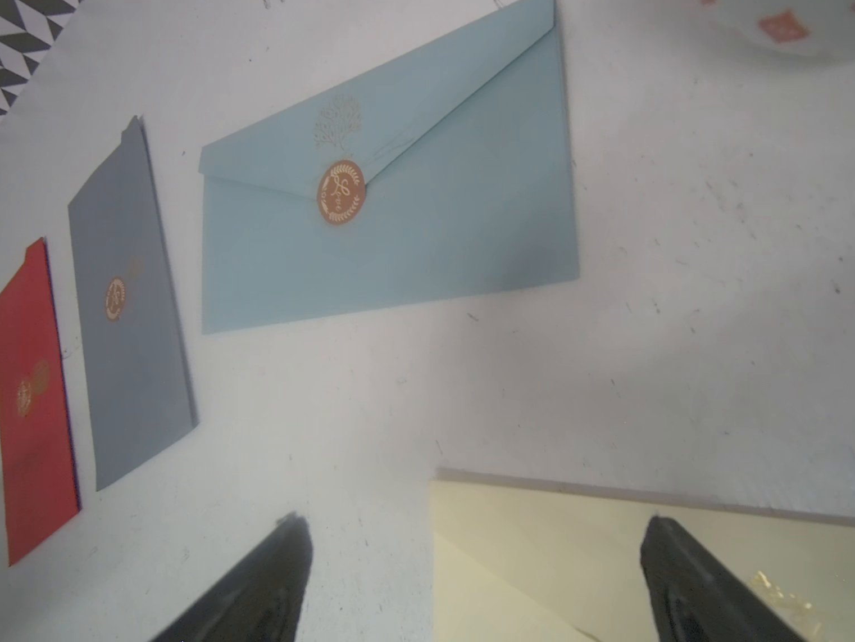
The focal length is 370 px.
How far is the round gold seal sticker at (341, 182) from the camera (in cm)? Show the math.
Physical span ≈ 3.0 cm
Opposite edges: (341, 160), (341, 224)
Span in pixels = 224 - 160 = 64 px
Distance from the camera = focal length × physical span / span in pixels = 370 × 3.0 / 64 = 17.3 cm
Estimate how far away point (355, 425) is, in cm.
17.0
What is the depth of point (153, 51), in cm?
27.7
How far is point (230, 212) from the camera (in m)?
0.219
